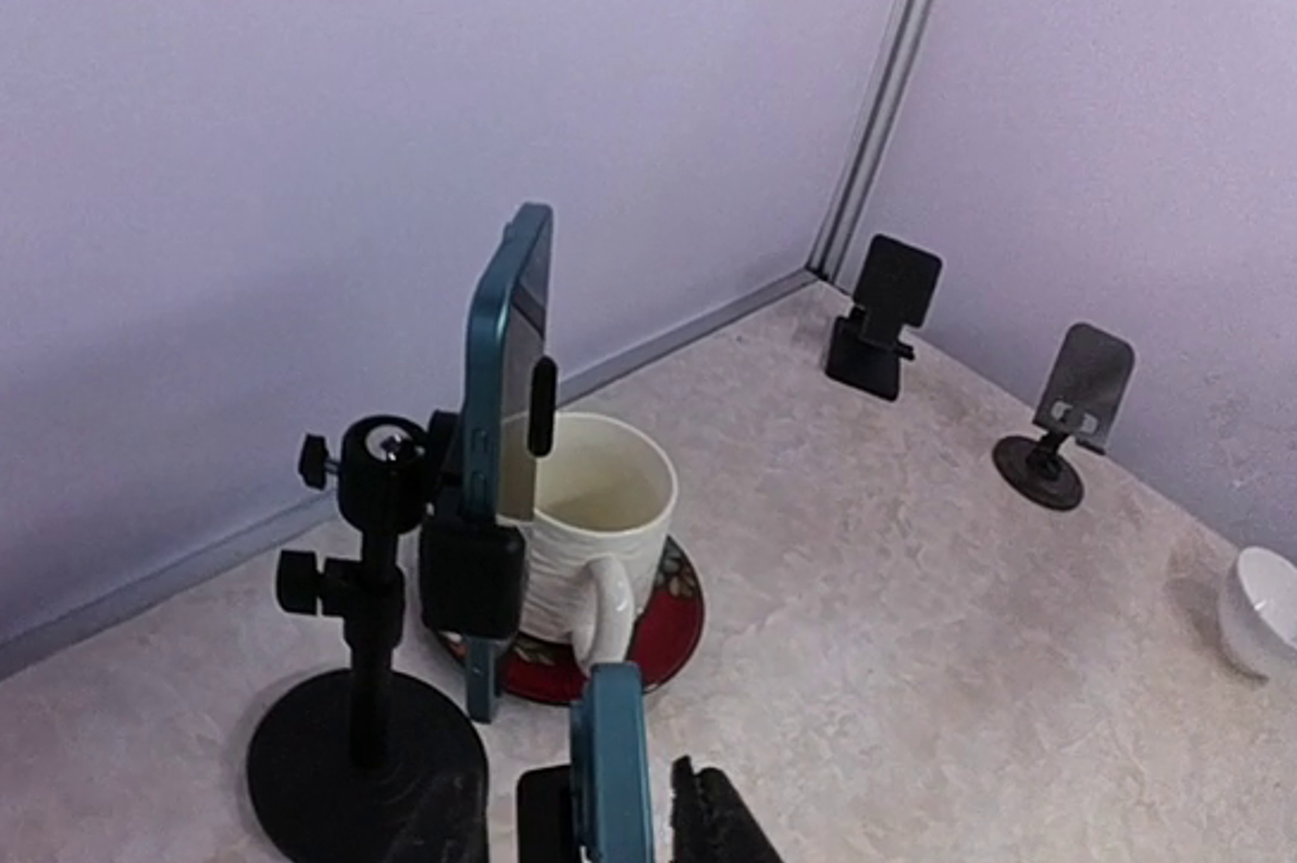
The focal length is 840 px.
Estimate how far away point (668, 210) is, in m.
0.648
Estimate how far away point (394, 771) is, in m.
0.345
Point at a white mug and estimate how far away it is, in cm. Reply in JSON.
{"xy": [606, 482], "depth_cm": 45.9}
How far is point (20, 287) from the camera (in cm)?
30.2
